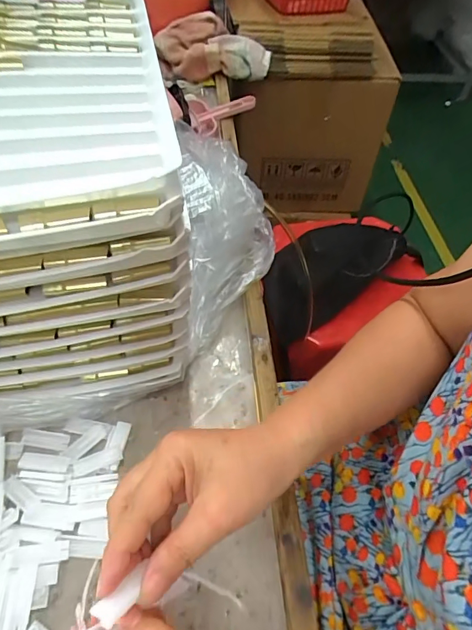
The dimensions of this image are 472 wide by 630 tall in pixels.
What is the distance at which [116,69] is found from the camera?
0.342 metres

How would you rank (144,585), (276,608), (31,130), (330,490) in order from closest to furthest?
(144,585) → (31,130) → (276,608) → (330,490)

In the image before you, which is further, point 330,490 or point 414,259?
point 414,259

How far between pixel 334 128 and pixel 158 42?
0.375 metres

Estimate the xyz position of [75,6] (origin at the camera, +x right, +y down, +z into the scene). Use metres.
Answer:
(-0.149, -0.286, 0.397)

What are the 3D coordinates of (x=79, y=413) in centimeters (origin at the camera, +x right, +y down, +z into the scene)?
(-14.1, 8.9, 39.3)

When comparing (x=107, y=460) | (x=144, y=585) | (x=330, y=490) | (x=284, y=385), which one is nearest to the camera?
(x=144, y=585)

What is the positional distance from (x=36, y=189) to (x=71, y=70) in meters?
0.136

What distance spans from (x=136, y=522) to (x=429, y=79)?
216.4 cm

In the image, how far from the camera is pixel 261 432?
0.274 m

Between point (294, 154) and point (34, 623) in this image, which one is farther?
point (294, 154)

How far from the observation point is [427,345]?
346 mm

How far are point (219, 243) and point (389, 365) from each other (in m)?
0.213

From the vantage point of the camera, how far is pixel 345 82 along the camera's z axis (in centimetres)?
79.2

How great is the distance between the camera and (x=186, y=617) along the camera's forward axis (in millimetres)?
315

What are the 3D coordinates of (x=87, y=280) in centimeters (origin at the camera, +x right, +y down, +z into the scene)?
(-9.9, -2.3, 28.9)

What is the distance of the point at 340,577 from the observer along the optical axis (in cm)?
37.8

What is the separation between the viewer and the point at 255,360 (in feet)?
1.376

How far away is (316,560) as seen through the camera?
395 mm

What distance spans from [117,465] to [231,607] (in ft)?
0.462

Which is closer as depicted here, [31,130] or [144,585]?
[144,585]

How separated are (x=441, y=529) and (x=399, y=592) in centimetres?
8.6

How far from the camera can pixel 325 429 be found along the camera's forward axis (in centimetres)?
29.1
